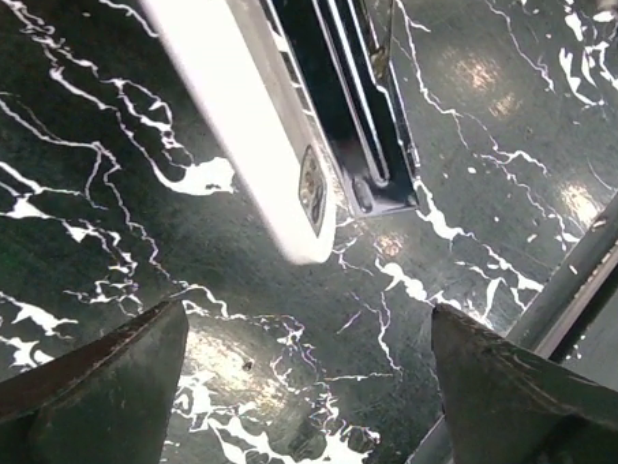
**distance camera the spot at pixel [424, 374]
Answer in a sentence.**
The distance from the camera to the spot at pixel [424, 374] is 272 mm.

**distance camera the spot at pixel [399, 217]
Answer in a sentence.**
The distance from the camera to the spot at pixel [399, 217] is 254 mm.

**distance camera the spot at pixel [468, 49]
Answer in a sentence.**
The distance from the camera to the spot at pixel [468, 49] is 254 mm.

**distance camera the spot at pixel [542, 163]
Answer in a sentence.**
The distance from the camera to the spot at pixel [542, 163] is 278 mm.

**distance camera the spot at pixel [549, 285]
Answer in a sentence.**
The distance from the camera to the spot at pixel [549, 285] is 295 mm.

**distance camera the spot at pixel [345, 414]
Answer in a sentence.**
The distance from the camera to the spot at pixel [345, 414] is 260 mm.

